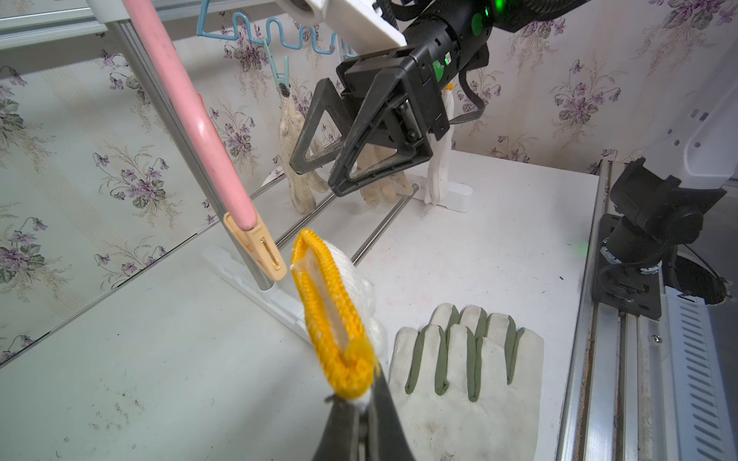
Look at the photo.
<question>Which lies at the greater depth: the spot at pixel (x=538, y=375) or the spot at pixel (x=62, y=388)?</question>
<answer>spot at pixel (x=62, y=388)</answer>
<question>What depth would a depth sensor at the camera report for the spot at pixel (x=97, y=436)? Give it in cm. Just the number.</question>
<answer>32.5</answer>
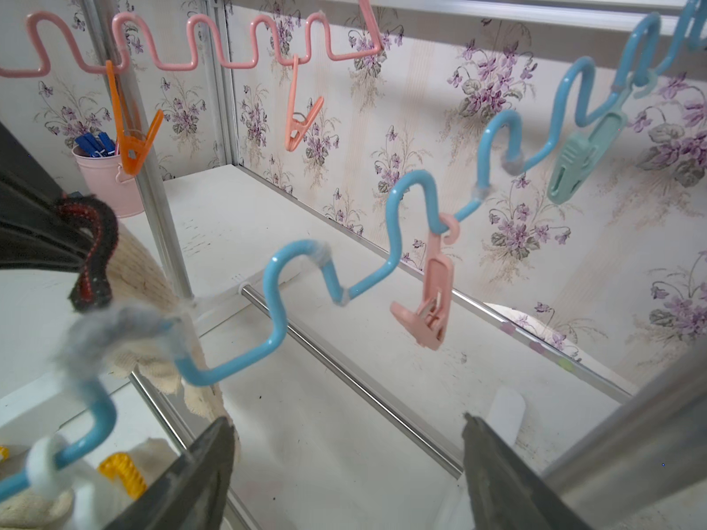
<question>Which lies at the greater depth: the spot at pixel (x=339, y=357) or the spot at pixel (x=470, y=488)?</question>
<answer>spot at pixel (x=339, y=357)</answer>
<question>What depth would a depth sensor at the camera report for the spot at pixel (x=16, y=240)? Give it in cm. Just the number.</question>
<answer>12.3</answer>
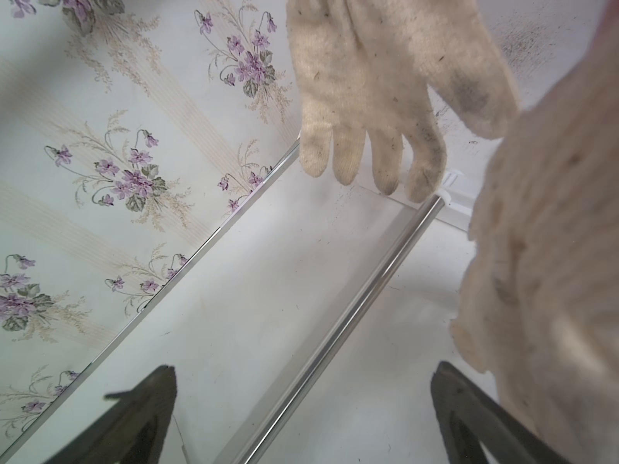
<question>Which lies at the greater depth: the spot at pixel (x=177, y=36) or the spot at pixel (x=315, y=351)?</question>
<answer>spot at pixel (x=177, y=36)</answer>
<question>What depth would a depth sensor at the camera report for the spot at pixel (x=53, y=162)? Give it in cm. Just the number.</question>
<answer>30.1</answer>
